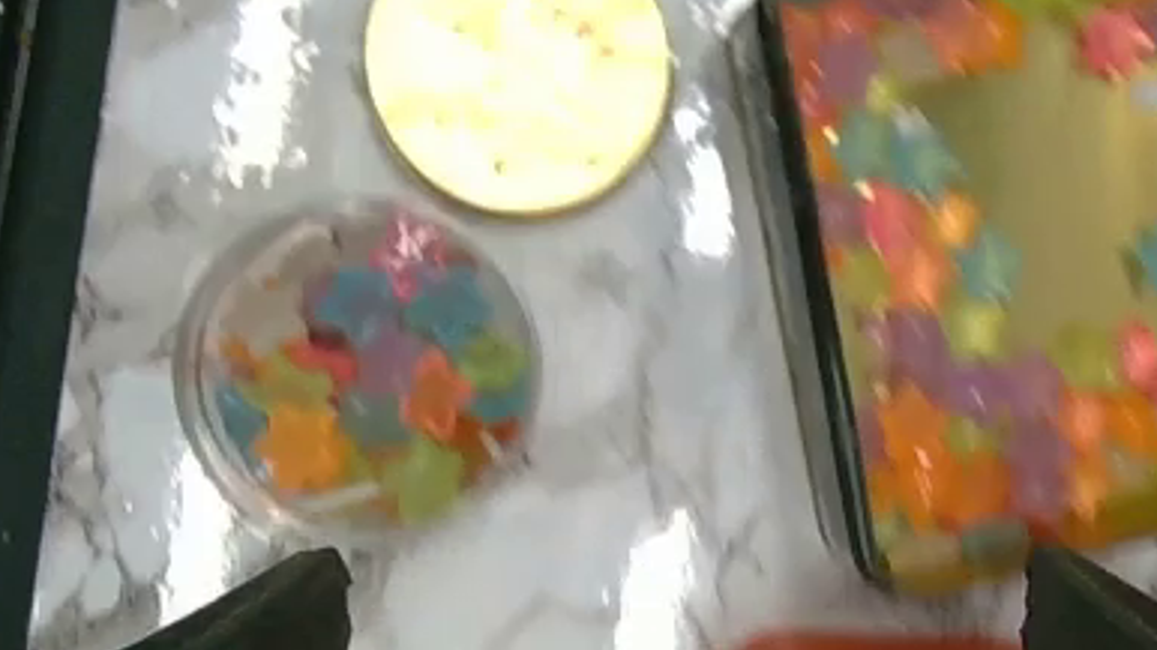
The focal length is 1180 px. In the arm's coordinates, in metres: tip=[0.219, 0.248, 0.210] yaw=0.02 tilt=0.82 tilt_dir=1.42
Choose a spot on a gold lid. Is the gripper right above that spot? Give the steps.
Gold lid: pixel (514, 43)
Going straight down, the gripper lands at: (586, 447)
Error right in the picture ≈ -0.018 m
Error up in the picture ≈ 0.112 m
Picture right, in the arm's axes = (cos(yaw), sin(yaw)) = (cos(0.02), sin(0.02)) = (1.000, 0.020)
Picture up, in the arm's axes = (-sin(yaw), cos(yaw)) = (-0.020, 1.000)
Move = error right * picture right + error up * picture up = -0.018 * (1.000, 0.020) + 0.112 * (-0.020, 1.000) = (-0.020, 0.112) m
New position = tip + move = (0.219, 0.248) + (-0.020, 0.112) = (0.199, 0.360) m
Length of the move = sqrt((-0.020)^2 + 0.112^2) = 0.114 m
Lined up (within 0.02 m)? 0.114 >= 0.02, so no
